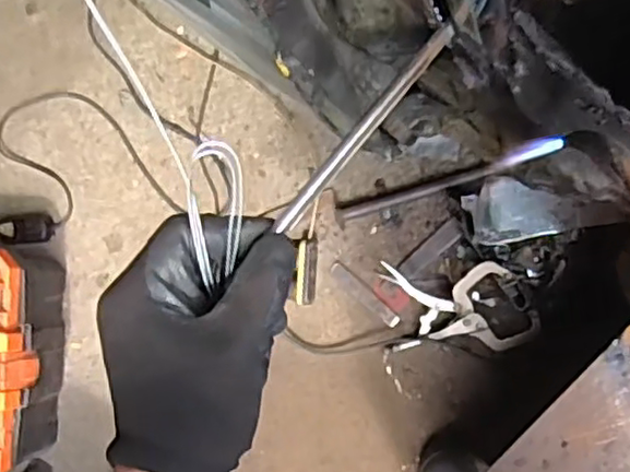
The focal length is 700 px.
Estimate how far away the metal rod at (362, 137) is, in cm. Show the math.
Opposite edges: (450, 23), (278, 232)
Physical size across the view ≈ 14.5 cm
Apparent size = √((450 - 278)² + (232 - 23)²) = 271 px
Distance from the camera = focal length × physical size / apparent size = 700 × 14.5 / 271 = 37.5 cm
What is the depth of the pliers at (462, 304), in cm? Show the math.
Opposite edges: (383, 281), (517, 279)
Physical size across the view ≈ 22.5 cm
Apparent size = √((517 - 383)² + (281 - 279)²) = 134 px
Distance from the camera = focal length × physical size / apparent size = 700 × 22.5 / 134 = 117.5 cm
